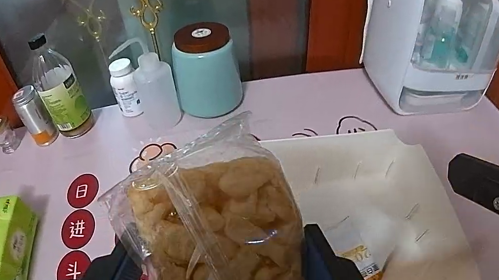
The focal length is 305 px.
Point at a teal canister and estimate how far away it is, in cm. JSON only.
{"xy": [206, 74], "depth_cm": 44.9}
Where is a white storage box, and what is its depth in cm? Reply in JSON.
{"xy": [439, 30], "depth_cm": 36.4}
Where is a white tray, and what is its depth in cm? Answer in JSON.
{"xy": [433, 213], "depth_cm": 28.7}
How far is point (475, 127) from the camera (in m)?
0.440
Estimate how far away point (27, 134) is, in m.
0.545
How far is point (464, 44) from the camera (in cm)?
36.9
